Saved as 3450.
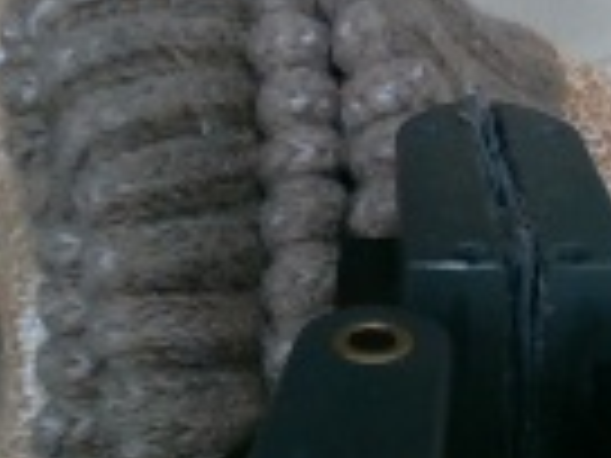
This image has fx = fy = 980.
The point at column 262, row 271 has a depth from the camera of 115 mm.
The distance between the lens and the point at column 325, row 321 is 74 mm.
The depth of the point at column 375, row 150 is 109 mm.
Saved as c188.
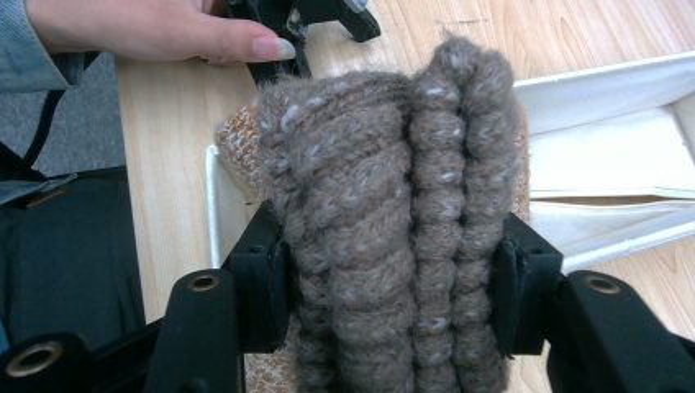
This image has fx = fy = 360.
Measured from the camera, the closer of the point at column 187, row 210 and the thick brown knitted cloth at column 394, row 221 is the thick brown knitted cloth at column 394, row 221.
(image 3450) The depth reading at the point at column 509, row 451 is 81 mm.
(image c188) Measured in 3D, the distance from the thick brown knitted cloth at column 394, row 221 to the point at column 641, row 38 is 436 mm.
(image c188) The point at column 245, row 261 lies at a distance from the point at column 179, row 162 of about 234 mm.
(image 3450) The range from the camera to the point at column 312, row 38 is 133 mm.
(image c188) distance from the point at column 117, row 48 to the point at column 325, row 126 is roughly 232 mm
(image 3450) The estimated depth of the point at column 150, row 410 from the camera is 106 mm.
